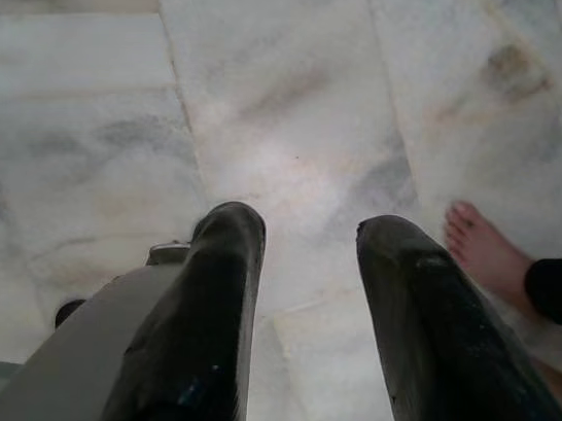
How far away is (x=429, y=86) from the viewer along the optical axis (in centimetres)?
63.7

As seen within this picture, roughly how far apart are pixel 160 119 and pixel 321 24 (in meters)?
0.287

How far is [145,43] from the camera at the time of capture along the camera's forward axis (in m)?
0.603

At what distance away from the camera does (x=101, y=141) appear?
597mm

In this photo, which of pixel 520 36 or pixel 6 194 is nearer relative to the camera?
pixel 6 194

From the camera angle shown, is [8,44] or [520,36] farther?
[520,36]

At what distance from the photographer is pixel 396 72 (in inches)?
24.91

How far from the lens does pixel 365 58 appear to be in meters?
0.629

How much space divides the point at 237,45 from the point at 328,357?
0.495 m

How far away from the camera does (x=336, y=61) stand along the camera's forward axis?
24.61 inches

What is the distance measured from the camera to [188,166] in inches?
23.91

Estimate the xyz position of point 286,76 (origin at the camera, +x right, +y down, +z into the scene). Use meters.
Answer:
(0.009, -0.204, 0.620)

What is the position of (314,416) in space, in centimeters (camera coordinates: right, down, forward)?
(5.1, 31.5, 62.6)

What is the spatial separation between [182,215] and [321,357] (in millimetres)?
301

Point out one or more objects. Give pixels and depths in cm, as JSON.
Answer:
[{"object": "tiled floor", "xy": [301, 86], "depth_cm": 62.2}]

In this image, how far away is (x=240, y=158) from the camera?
0.614m

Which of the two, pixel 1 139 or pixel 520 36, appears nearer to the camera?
pixel 1 139

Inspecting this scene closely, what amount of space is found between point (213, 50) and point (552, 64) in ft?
1.805
